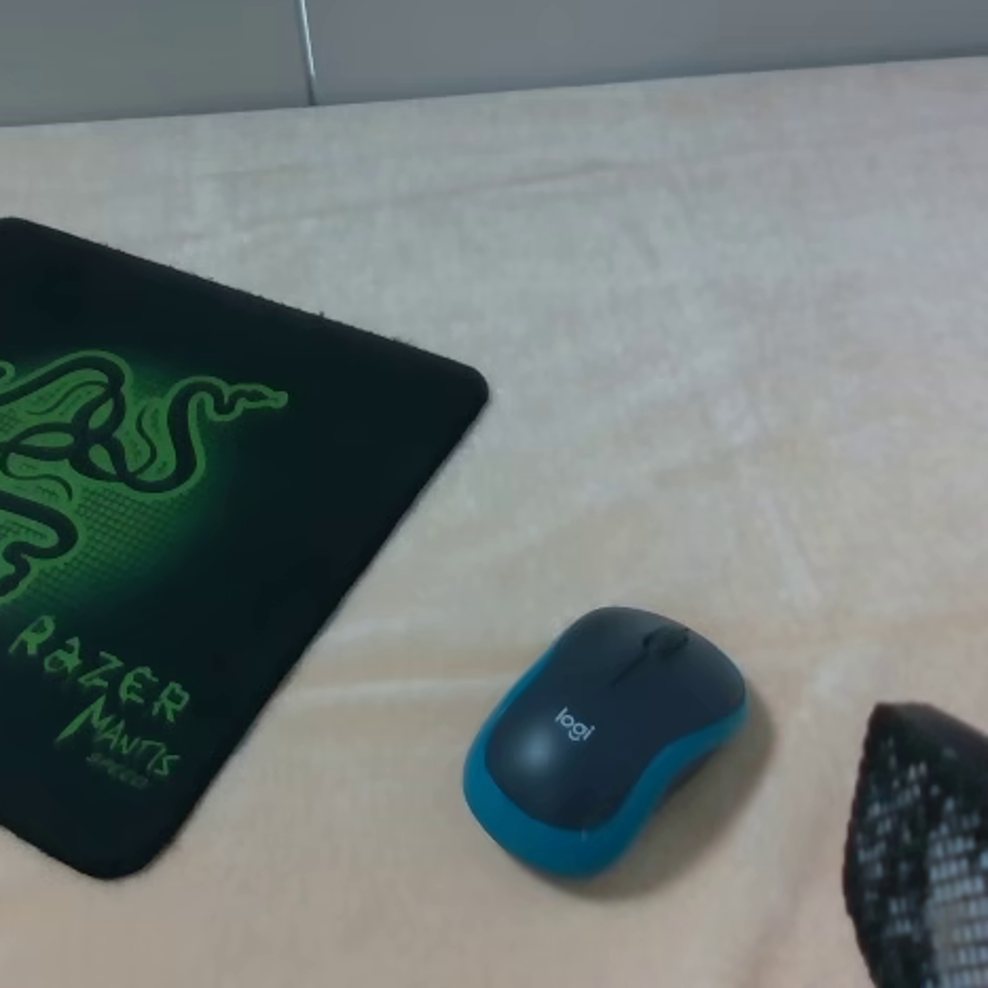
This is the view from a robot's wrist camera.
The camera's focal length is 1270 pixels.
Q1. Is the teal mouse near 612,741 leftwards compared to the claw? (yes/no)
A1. no

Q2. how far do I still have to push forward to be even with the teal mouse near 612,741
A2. 21.1 cm in the pointing direction.

